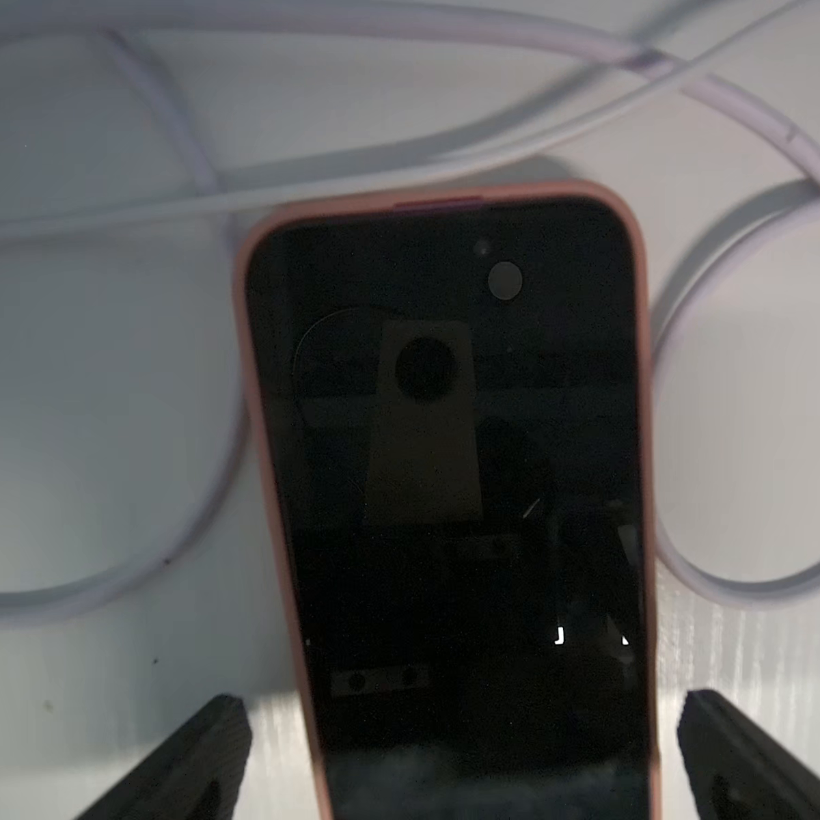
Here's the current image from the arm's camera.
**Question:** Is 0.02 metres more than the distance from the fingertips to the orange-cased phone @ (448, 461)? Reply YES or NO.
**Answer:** NO.

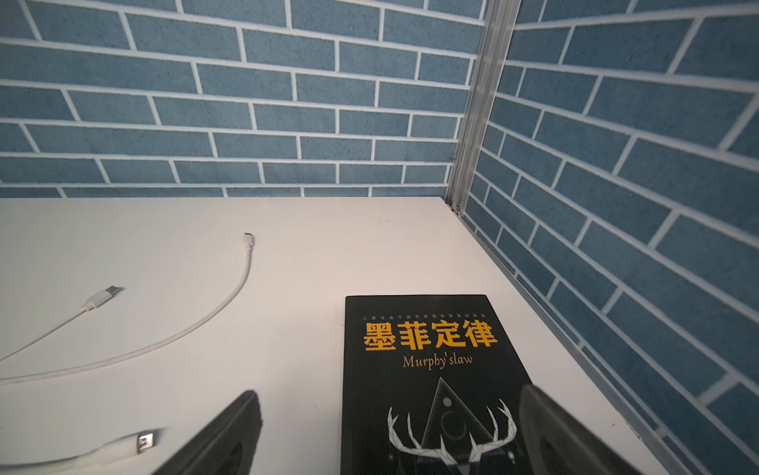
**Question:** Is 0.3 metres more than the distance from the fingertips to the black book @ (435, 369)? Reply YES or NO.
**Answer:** YES.

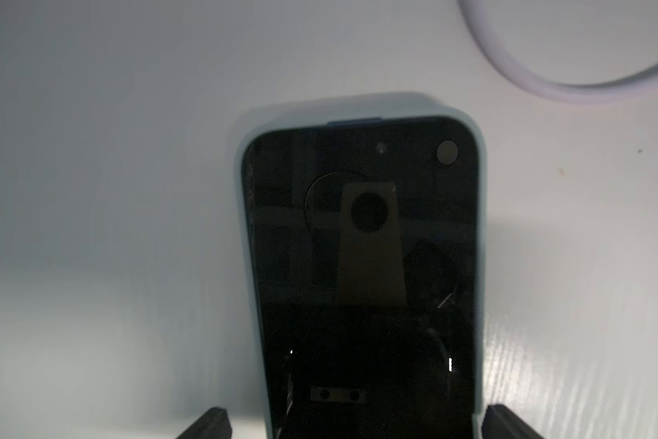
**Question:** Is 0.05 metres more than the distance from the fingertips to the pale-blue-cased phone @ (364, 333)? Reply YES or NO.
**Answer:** YES.

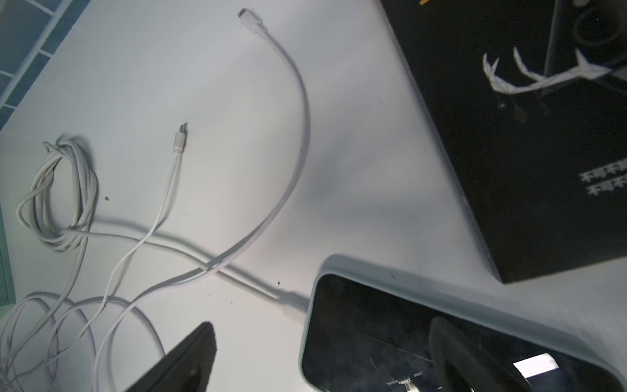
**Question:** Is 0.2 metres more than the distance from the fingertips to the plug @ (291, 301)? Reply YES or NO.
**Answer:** YES.

